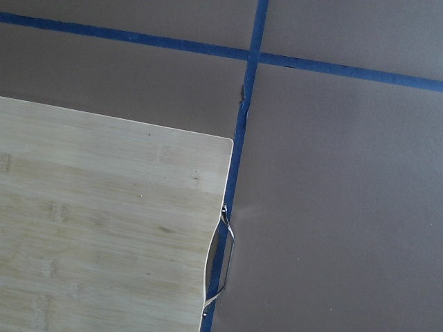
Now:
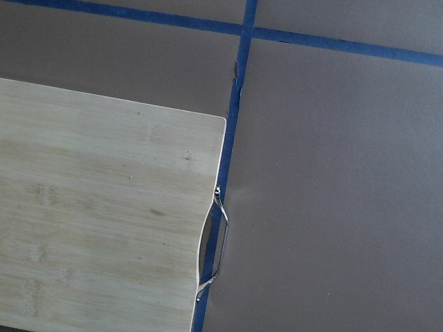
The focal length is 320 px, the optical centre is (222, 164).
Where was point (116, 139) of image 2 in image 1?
[127, 159]
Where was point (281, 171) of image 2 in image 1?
[285, 190]
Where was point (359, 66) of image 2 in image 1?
[361, 90]
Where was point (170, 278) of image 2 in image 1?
[178, 293]
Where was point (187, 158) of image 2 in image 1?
[195, 177]
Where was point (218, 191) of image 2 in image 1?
[225, 210]
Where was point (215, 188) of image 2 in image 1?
[222, 206]
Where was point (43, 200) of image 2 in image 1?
[56, 217]
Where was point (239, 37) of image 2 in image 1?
[245, 61]
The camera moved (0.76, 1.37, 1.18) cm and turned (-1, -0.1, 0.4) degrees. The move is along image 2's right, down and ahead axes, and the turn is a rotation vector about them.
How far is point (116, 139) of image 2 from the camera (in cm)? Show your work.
In image 1: (127, 159)
Lens distortion: small
Corrected for the turn = (127, 159) rotated by (1, 0.1, -0.4) degrees = (128, 154)
Disparity in y = 154 - 139 = 15 px
Pixels from centre = 154 - 164 = -10 px
Depth = (focal length * move down - pixels from centre * move ahead) / disparity = (320 * 1.37 - (-10) * 1.18) / 15 = (438.4 - (-11.8)) / 15 = 450.2 / 15 = 30.0 cm
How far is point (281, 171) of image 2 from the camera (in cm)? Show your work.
In image 1: (285, 190)
Lens distortion: small
Corrected for the turn = (285, 190) rotated by (1, 0.1, -0.4) degrees = (286, 184)
Disparity in y = 184 - 171 = 13 px
Pixels from centre = 184 - 164 = 20 px
Depth = (focal length * move down - pixels from centre * move ahead) / disparity = (320 * 1.37 - 20 * 1.18) / 13 = (438.4 - 23.6) / 13 = 414.8 / 13 = 31.9 cm
